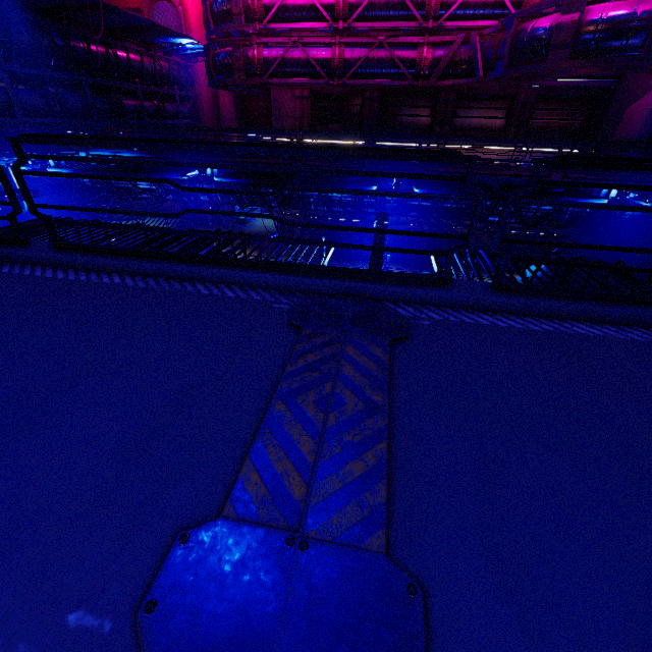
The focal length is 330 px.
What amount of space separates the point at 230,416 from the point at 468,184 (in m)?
2.81

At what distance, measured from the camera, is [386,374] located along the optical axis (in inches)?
95.3

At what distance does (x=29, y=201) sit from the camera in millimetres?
3865

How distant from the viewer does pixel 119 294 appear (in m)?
3.45

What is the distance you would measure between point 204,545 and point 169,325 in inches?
79.9

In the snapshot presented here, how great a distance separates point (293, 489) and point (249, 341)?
1.42m

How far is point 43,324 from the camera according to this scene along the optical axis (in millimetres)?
2926

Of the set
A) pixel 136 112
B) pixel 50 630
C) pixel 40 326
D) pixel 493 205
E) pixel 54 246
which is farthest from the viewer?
pixel 136 112

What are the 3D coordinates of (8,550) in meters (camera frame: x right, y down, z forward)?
(-1.37, 0.97, 1.41)

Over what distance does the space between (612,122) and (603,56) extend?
31.6ft

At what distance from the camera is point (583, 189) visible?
12.7 m

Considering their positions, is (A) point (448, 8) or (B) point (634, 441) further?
(A) point (448, 8)

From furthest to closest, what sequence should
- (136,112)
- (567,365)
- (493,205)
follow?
(136,112) → (493,205) → (567,365)

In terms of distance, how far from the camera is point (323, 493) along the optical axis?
5.36 ft

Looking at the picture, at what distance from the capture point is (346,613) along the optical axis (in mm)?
1232

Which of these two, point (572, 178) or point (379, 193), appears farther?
point (572, 178)

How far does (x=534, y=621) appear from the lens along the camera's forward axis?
1.25 m

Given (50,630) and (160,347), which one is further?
(160,347)

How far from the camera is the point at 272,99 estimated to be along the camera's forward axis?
2512 centimetres

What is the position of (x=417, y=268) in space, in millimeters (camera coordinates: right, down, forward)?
(7582, -4786, 27109)

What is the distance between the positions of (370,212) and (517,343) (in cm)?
1466

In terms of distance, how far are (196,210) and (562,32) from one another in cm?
1662

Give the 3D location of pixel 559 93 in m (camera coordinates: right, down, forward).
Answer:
(15.13, -15.06, 21.09)
